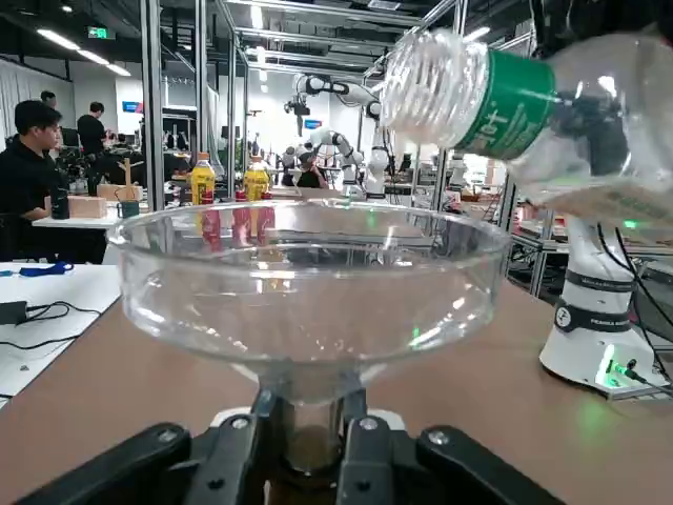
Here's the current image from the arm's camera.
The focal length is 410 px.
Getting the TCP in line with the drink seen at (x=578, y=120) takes 12.5 cm right and 11.2 cm up.
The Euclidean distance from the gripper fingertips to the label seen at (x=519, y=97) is 16.5 cm.
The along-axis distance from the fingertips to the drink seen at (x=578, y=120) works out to 5.9 cm.
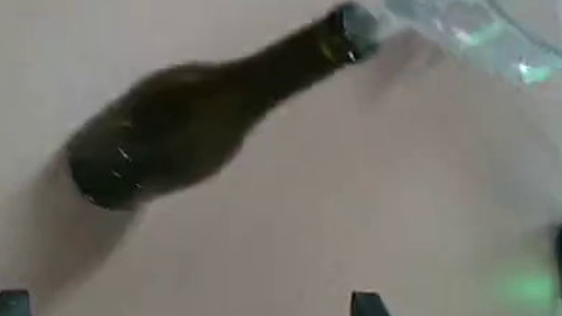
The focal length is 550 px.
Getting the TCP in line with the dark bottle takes 1.8 cm left and 2.8 cm up.
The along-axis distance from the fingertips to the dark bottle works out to 18.5 cm.
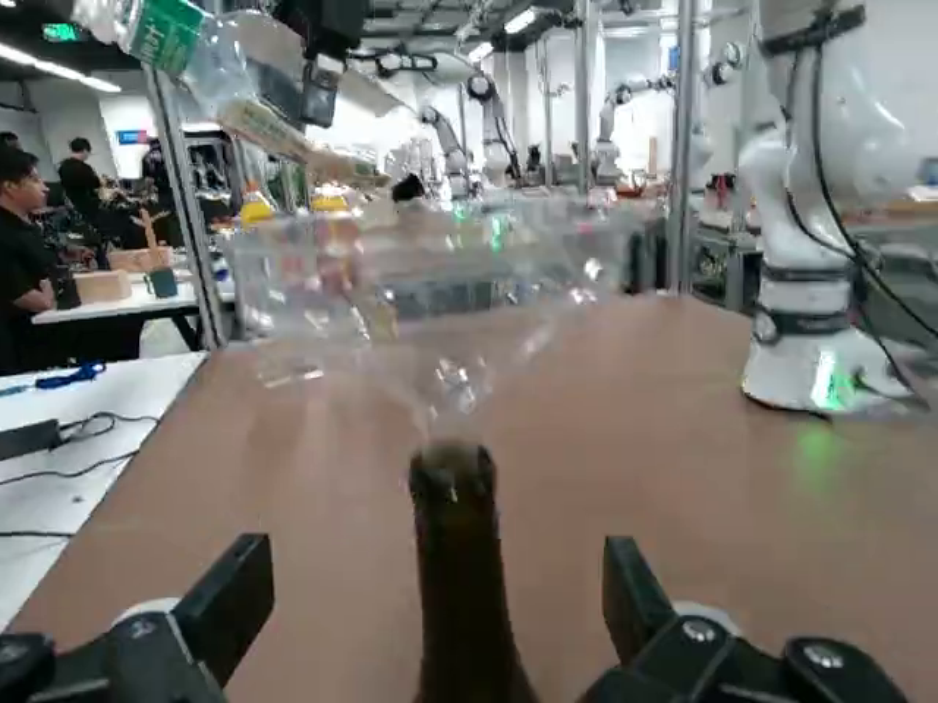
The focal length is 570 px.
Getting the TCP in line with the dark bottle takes 0.8 cm right and 6.1 cm down.
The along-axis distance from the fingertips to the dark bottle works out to 3.4 cm.
